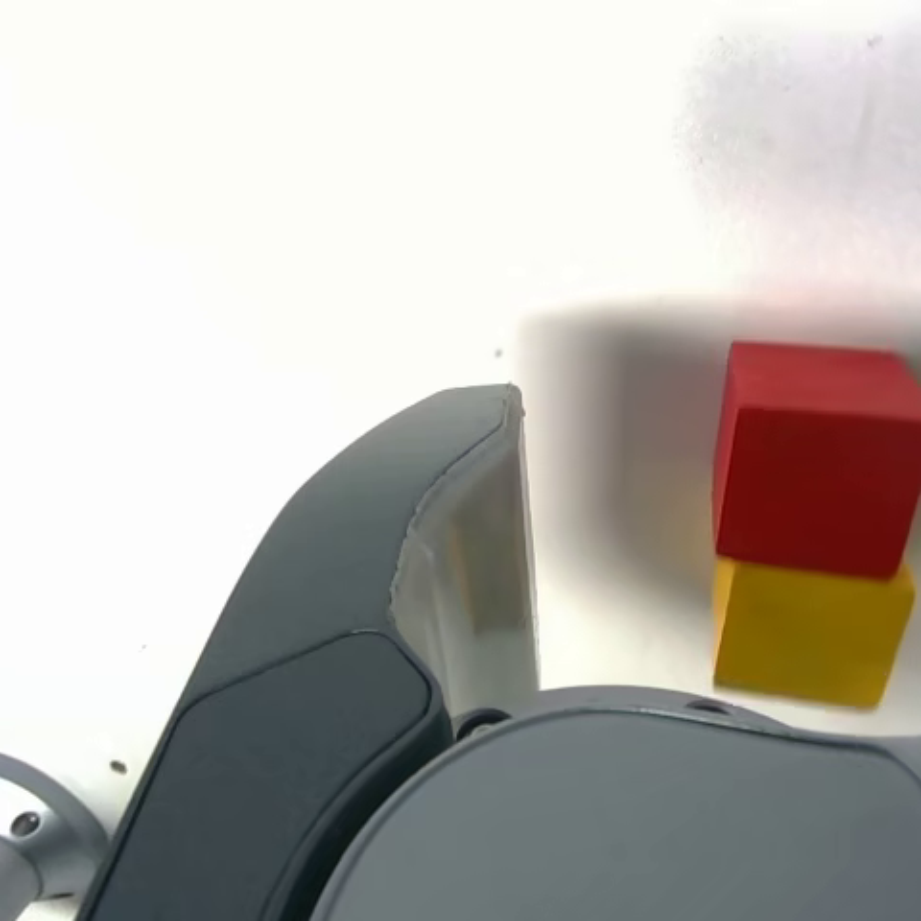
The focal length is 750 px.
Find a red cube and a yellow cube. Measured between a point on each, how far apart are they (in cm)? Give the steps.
Red cube: at (827, 430), depth: about 15.3 cm
Yellow cube: at (806, 634), depth: about 17.7 cm
Difference in the image plane: about 4.8 cm
Depth difference = 17.7 - 15.3 = 2.4 cm
Straight-line distance = sqrt(difference in the image plane^2 + depth difference^2) = sqrt(4.8^2 + 2.4^2) = 5.4 cm
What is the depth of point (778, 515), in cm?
16.4
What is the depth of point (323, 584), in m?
0.081
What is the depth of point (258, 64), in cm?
18.1
